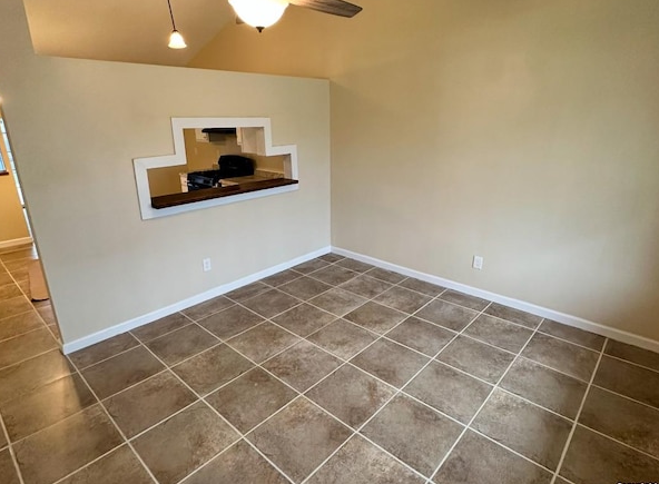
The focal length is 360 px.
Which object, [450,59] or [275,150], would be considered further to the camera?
[275,150]

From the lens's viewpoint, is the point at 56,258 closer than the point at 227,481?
No

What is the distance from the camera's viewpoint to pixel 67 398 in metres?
2.20

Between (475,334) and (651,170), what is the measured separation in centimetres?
161

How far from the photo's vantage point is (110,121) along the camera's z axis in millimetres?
2525

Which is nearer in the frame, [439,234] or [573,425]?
[573,425]

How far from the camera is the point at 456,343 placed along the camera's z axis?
2727 mm

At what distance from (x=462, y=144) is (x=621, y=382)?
6.84ft

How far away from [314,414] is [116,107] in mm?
2447

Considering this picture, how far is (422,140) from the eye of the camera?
344 centimetres

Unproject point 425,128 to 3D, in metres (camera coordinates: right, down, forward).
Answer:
(0.90, -1.07, 3.39)

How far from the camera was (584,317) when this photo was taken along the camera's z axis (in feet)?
9.43

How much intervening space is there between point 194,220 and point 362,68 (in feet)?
7.45

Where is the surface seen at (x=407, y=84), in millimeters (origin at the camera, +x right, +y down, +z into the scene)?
(740, -1493, 3398)

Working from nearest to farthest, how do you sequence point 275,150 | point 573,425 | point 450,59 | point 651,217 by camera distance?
point 573,425 → point 651,217 → point 450,59 → point 275,150

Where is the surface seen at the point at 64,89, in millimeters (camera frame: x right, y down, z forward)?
(-1701, -977, 2291)

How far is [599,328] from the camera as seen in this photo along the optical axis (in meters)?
2.81

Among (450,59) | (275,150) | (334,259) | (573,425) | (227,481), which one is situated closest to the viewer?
(227,481)

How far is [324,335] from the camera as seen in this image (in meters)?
2.84

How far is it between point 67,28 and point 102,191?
2623 mm

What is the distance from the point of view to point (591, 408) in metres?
2.10

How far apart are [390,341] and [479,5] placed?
8.92ft

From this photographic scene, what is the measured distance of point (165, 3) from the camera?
4030 mm
